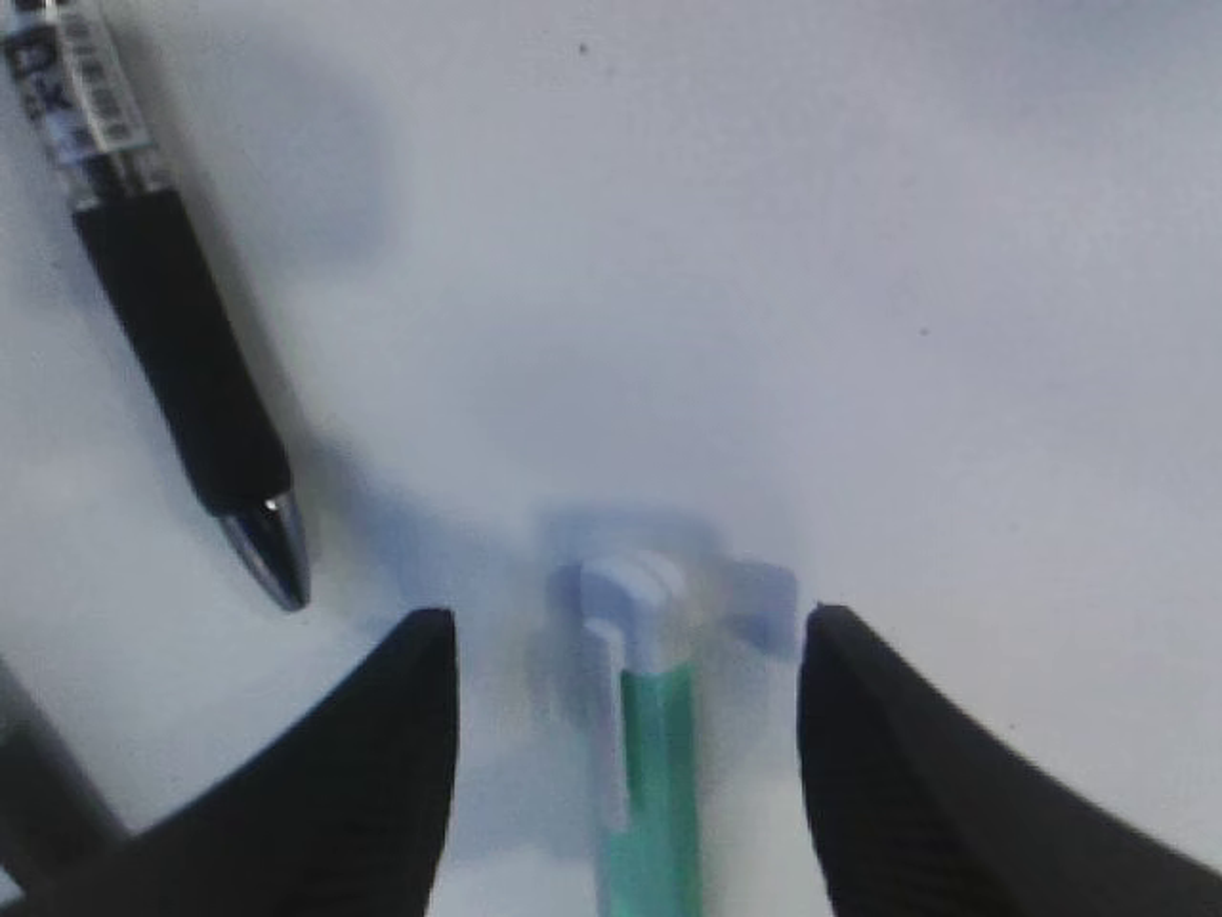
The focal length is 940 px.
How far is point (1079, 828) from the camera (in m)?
0.072
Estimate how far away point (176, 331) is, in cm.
10.9
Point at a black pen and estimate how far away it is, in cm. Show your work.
Location: (134, 228)
Edges: (119, 318), (210, 278)
Size in the image = sqrt((210 - 119)**2 + (318 - 278)**2) = 99 px
Real size ~ 1.1 cm
Distance from the camera = focal length * real size / size in the image = 940 * 1.1 / 99 = 10.4 cm
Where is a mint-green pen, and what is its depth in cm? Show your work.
Location: (634, 593)
Edges: (593, 739), (694, 733)
Size in the image = sqrt((694 - 593)**2 + (739 - 733)**2) = 101 px
Real size ~ 1.3 cm
Distance from the camera = focal length * real size / size in the image = 940 * 1.3 / 101 = 12.1 cm
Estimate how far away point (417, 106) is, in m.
0.108
